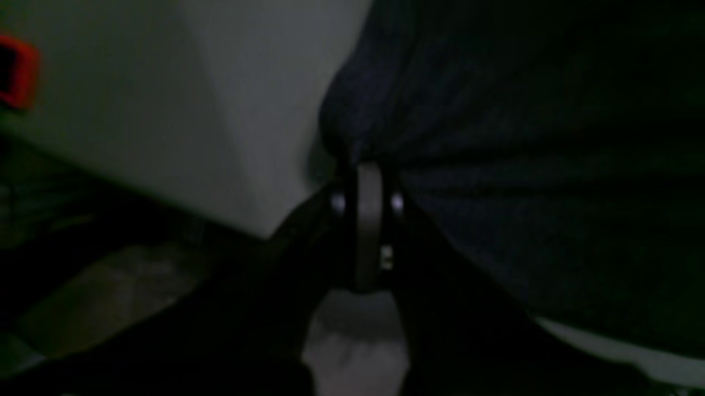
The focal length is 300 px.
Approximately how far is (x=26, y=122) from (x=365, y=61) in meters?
0.167

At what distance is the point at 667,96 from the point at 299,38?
0.154 metres

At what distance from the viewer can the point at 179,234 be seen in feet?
3.230

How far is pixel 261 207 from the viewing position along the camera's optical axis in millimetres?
142

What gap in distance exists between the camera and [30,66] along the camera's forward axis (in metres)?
0.134

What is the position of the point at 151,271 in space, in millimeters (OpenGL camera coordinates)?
(-708, -243, -1018)

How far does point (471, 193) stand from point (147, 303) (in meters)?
1.251

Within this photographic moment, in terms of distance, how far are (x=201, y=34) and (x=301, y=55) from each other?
45 millimetres

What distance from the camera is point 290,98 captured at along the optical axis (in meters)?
0.132

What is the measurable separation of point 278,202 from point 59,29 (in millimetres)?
126

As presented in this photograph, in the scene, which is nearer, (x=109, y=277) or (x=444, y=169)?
(x=444, y=169)

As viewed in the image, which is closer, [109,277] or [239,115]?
[239,115]

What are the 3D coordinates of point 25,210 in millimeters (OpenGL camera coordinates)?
(-469, -13, -412)

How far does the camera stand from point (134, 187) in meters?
0.146

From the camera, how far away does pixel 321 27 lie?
12.5 centimetres

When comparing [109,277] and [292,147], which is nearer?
[292,147]

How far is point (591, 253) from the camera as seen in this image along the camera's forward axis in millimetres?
135

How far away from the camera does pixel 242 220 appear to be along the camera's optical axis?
0.144 meters

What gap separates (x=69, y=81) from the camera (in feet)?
0.449

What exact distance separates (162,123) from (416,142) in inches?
4.57

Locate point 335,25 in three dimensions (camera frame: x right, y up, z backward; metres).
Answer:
(-0.010, 0.074, -0.125)
